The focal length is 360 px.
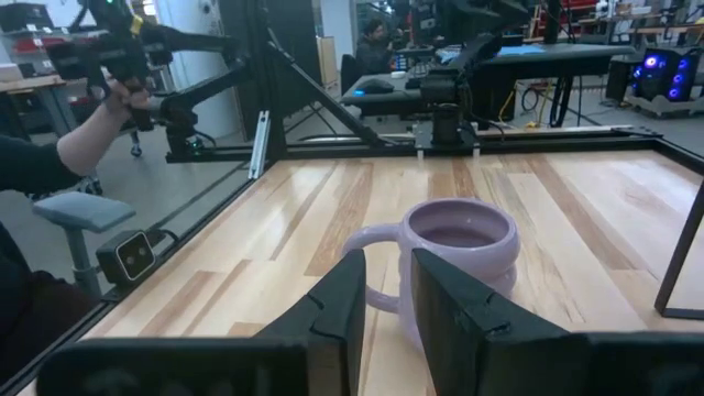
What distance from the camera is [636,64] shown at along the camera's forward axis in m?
4.183

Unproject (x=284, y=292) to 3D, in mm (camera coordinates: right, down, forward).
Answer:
(-72, 95, 372)

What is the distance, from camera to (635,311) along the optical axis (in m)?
0.304

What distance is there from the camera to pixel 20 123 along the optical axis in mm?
3051

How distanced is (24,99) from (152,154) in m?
1.133

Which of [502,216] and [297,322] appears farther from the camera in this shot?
[502,216]

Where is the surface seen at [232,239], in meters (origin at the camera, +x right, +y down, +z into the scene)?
(-0.164, 0.052, 0.483)

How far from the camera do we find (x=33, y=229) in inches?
90.56

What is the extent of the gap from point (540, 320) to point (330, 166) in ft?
2.190

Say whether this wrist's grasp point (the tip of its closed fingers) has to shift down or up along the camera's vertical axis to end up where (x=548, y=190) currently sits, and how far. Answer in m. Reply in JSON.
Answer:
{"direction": "up", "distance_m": 0.033}

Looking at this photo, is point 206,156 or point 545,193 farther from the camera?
point 206,156

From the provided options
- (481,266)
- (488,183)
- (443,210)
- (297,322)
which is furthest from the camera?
(488,183)

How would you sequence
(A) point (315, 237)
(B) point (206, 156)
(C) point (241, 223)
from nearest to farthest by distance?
(A) point (315, 237), (C) point (241, 223), (B) point (206, 156)

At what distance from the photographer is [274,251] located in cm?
44.7

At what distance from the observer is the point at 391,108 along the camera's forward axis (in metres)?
1.060

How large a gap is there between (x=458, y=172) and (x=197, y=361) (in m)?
0.631

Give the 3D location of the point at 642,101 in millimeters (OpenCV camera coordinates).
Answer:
(3325, -1135, 4072)

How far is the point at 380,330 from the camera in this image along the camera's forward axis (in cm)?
31.2

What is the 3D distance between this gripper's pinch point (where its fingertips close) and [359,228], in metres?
0.371

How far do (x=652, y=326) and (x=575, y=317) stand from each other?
55 millimetres

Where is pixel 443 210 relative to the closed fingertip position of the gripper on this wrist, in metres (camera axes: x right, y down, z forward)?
(0.060, -0.010, 0.173)

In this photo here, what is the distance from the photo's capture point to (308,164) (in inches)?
29.44

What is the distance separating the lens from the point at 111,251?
373 millimetres

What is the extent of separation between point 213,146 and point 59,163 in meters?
0.306

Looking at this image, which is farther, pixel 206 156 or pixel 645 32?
pixel 645 32

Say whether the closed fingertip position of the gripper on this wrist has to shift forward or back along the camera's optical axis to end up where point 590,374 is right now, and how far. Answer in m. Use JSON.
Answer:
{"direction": "back", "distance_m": 0.071}

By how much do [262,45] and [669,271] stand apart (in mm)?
700
